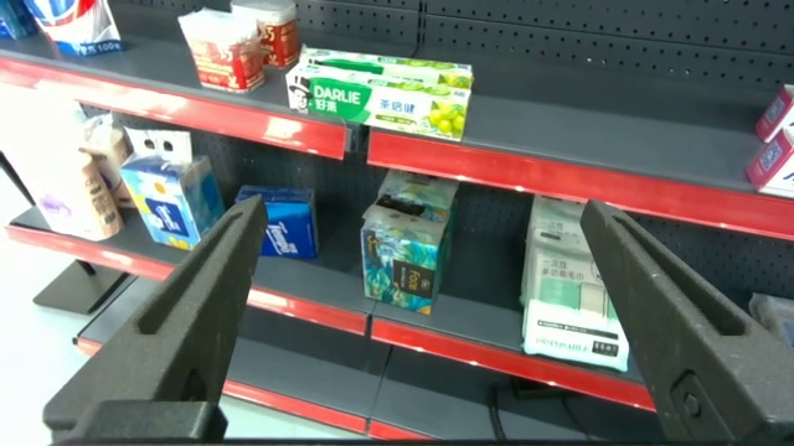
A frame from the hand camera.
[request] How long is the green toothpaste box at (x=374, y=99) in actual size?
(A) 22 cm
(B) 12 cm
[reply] (A) 22 cm
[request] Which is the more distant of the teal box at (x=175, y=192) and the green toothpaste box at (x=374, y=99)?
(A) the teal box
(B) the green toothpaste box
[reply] (A) the teal box
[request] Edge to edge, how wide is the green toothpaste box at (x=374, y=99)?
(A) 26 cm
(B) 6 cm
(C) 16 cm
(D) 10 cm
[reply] (B) 6 cm
